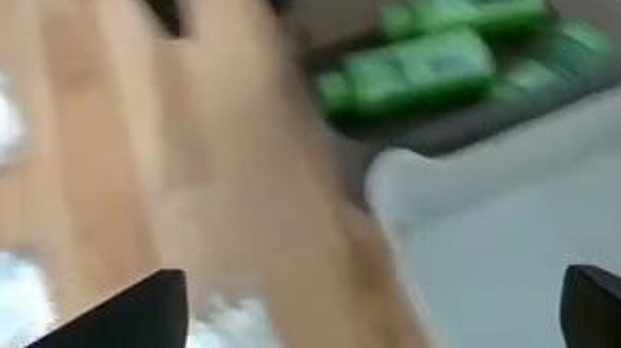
**Question:** Camera-wise, the point at <203, 119> or the point at <174, 288>, which is closer?
1: the point at <174, 288> 2: the point at <203, 119>
**Answer:** 1

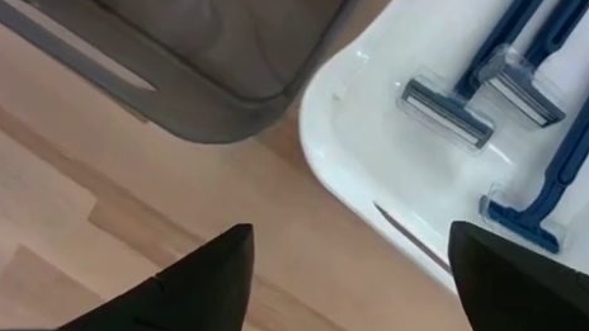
**Question:** Camera-wise, the point at <111, 317> or the point at <350, 160>, which is closer?
1: the point at <111, 317> 2: the point at <350, 160>
**Answer:** 1

